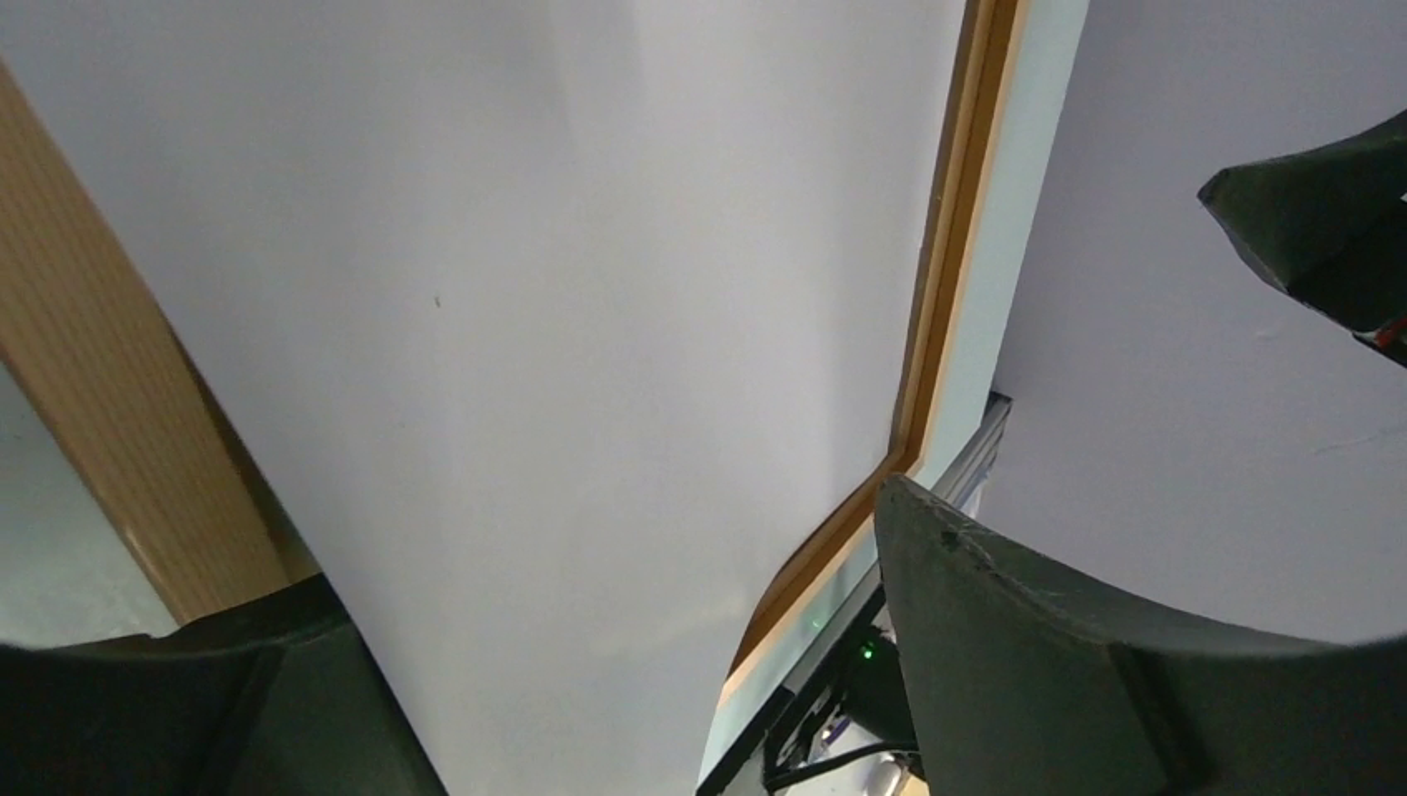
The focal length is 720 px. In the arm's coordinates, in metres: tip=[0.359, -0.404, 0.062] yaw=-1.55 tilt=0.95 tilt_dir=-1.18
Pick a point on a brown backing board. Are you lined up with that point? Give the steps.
Brown backing board: at (90, 349)
Going straight down, the gripper lands at: (544, 412)
Gap right in the picture ≈ -0.075 m
Gap up in the picture ≈ 0.054 m
Picture right, in the arm's axes = (cos(yaw), sin(yaw)) = (cos(-1.55), sin(-1.55)) = (0.021, -1.000)
Picture up, in the arm's axes = (-sin(yaw), cos(yaw)) = (1.000, 0.021)
Move = gap right × picture right + gap up × picture up = -0.075 × (0.021, -1.000) + 0.054 × (1.000, 0.021) = (0.052, 0.076) m
Target = tip + move = (0.359, -0.404) + (0.052, 0.076) = (0.411, -0.328) m
Distance to move = √(0.052² + 0.076²) = 0.092 m
Lined up (within 0.02 m)? 0.092 ≥ 0.02, so no
